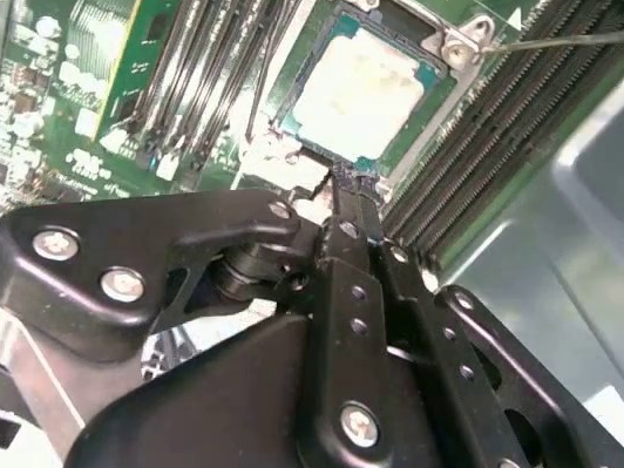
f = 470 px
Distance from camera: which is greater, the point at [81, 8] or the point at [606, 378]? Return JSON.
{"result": "point at [81, 8]"}
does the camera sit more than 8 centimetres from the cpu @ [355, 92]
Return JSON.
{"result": true}
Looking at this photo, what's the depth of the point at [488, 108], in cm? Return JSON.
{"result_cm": 19.5}
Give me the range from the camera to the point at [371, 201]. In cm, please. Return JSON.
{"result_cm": 15.2}
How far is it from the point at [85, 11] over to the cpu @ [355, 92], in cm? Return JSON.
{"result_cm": 11.0}
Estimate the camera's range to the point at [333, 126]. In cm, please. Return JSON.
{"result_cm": 19.3}
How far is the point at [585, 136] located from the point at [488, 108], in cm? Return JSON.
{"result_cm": 4.5}
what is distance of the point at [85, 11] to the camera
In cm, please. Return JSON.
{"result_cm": 17.7}
